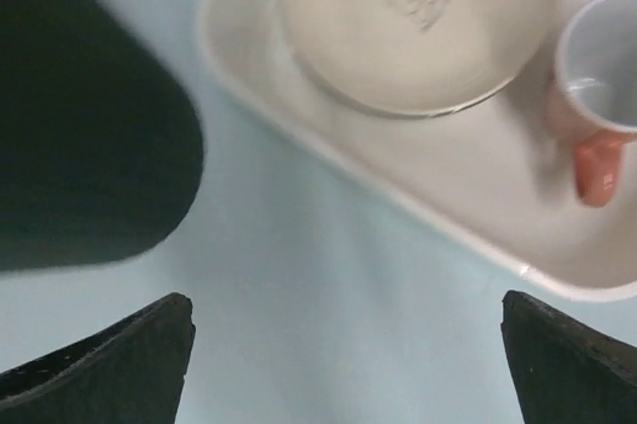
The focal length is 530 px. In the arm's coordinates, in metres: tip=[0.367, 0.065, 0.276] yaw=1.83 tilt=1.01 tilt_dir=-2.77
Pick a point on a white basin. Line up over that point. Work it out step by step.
White basin: at (513, 192)
Where the gripper would land: (406, 303)
Error right in the picture ≈ 0.080 m
Error up in the picture ≈ 0.082 m
Picture right, in the arm's axes = (cos(yaw), sin(yaw)) = (cos(1.83), sin(1.83)) = (-0.256, 0.967)
Picture up, in the arm's axes = (-sin(yaw), cos(yaw)) = (-0.967, -0.256)
Move = error right × picture right + error up × picture up = 0.080 × (-0.256, 0.967) + 0.082 × (-0.967, -0.256) = (-0.100, 0.056) m
Target = tip + move = (0.367, 0.065) + (-0.100, 0.056) = (0.267, 0.121) m
Distance to move = √((-0.100)² + 0.056²) = 0.115 m
Already lined up (within 0.02 m)? 0.115 ≥ 0.02, so no
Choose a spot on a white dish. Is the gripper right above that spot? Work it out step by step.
White dish: at (418, 14)
Where the gripper would land: (406, 303)
Error right in the picture ≈ 0.013 m
Error up in the picture ≈ 0.223 m
Picture right, in the arm's axes = (cos(yaw), sin(yaw)) = (cos(1.83), sin(1.83)) = (-0.256, 0.967)
Picture up, in the arm's axes = (-sin(yaw), cos(yaw)) = (-0.967, -0.256)
Move = error right × picture right + error up × picture up = 0.013 × (-0.256, 0.967) + 0.223 × (-0.967, -0.256) = (-0.219, -0.045) m
Target = tip + move = (0.367, 0.065) + (-0.219, -0.045) = (0.148, 0.020) m
Distance to move = √((-0.219)² + (-0.045)²) = 0.224 m
Lined up (within 0.02 m)? 0.224 ≥ 0.02, so no
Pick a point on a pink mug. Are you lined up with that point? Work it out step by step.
Pink mug: at (628, 69)
Where the gripper would land: (406, 303)
Error right in the picture ≈ 0.157 m
Error up in the picture ≈ 0.159 m
Picture right, in the arm's axes = (cos(yaw), sin(yaw)) = (cos(1.83), sin(1.83)) = (-0.256, 0.967)
Picture up, in the arm's axes = (-sin(yaw), cos(yaw)) = (-0.967, -0.256)
Move = error right × picture right + error up × picture up = 0.157 × (-0.256, 0.967) + 0.159 × (-0.967, -0.256) = (-0.194, 0.111) m
Target = tip + move = (0.367, 0.065) + (-0.194, 0.111) = (0.173, 0.176) m
Distance to move = √((-0.194)² + 0.111²) = 0.224 m
Lined up (within 0.02 m)? 0.224 ≥ 0.02, so no
